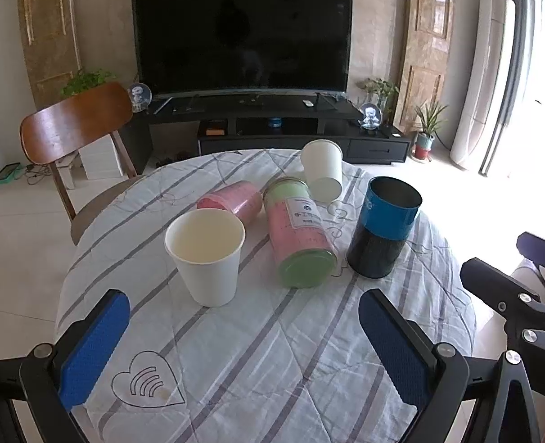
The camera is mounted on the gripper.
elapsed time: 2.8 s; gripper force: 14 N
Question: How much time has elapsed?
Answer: The elapsed time is 2.8 s.

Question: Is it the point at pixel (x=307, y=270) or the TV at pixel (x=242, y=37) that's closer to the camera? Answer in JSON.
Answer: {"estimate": "point at pixel (x=307, y=270)"}

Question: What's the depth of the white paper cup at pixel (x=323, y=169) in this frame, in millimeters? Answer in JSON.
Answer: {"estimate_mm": 418}

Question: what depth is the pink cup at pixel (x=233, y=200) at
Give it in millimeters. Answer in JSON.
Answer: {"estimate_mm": 344}

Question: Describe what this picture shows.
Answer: A gripper's two blue-padded fingers reach toward a group of cup-like and cylindrical objects on a white, marble-patterned table, with a chair and a television behind it.

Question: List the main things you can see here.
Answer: Table, cup-like and cylindrical objects, chair, television, TV stand, plants, gripper fingers

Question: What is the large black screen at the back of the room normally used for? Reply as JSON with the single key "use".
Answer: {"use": "watching shows and videos"}

